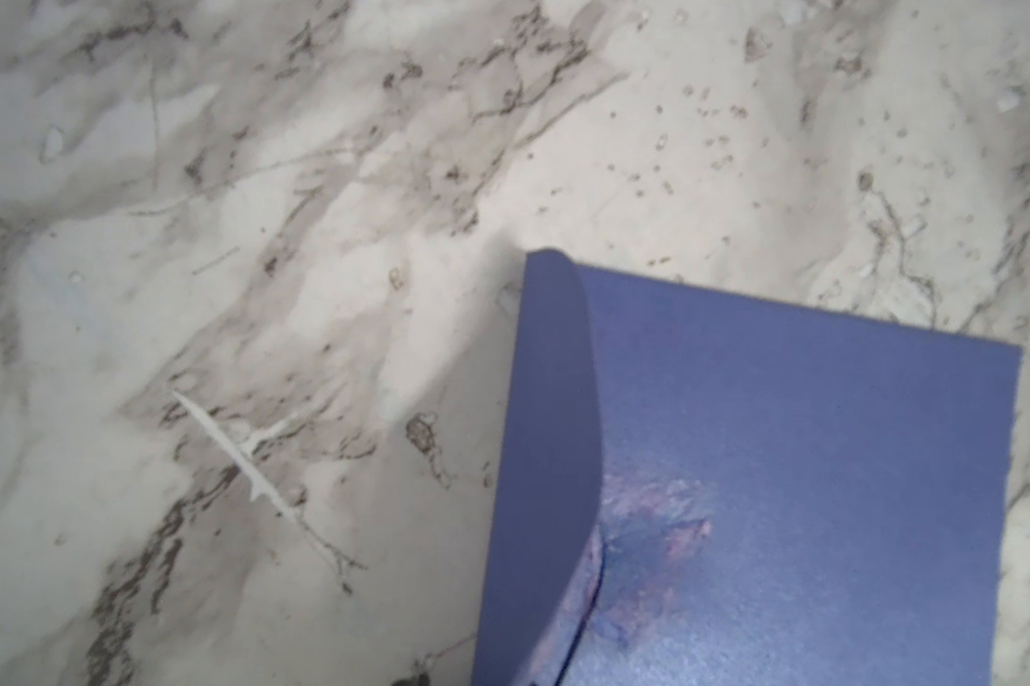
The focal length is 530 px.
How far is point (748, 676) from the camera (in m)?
0.10
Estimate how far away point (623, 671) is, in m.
0.09
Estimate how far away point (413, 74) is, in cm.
10.7
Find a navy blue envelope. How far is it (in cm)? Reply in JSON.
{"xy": [743, 584], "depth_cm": 10.0}
